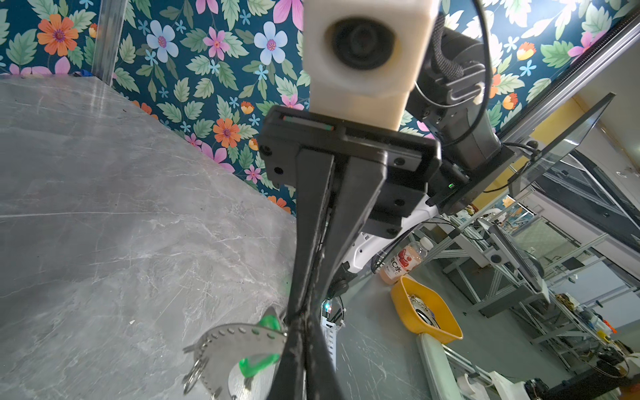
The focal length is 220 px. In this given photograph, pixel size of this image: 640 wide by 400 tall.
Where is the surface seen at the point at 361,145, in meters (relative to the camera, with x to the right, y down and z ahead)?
(0.029, -0.028, 0.118)

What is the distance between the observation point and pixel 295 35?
1.865 feet

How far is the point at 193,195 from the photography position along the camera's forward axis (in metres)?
0.54

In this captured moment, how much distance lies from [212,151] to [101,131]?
281 millimetres

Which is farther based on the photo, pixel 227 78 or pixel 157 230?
pixel 227 78

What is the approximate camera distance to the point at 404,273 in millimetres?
750

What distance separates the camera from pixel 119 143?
1.656 ft

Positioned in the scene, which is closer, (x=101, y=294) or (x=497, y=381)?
(x=101, y=294)

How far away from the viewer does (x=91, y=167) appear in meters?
0.43

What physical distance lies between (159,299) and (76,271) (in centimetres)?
11.2

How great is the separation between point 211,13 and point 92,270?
1.958ft

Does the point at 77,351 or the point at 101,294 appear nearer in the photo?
the point at 77,351

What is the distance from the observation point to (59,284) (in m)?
0.29

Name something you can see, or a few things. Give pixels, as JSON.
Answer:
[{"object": "green tag", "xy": [257, 363]}]

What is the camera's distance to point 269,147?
132 mm

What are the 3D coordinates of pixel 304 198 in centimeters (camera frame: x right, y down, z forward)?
(-0.1, -0.2, 11.2)

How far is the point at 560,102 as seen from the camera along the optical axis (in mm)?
547

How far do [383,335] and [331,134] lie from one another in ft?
2.06
